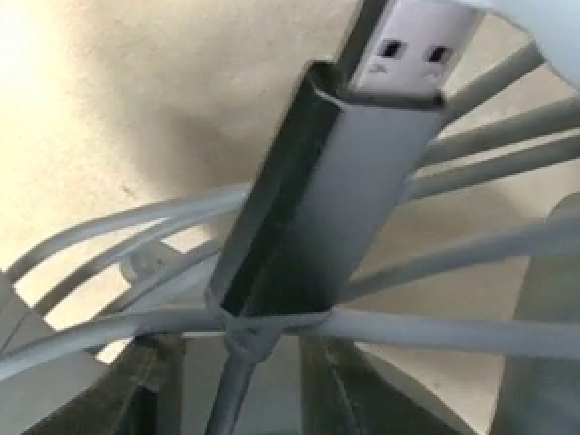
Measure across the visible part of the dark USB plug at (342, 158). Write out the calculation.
Actual size ≈ 1.7 cm
Edge pixels: (280, 127), (405, 189)
Size in the image = √((405 - 280)² + (189 - 127)²) = 140 px
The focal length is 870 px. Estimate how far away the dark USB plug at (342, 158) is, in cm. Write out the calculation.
Depth = focal length × actual size / size in the image = 870 × 1.7 / 140 = 10.6 cm
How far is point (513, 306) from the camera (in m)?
0.250
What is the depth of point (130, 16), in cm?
23.4
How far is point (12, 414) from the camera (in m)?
0.196
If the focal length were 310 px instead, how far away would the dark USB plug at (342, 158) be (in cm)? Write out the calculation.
Depth = focal length × actual size / size in the image = 310 × 1.7 / 140 = 3.8 cm
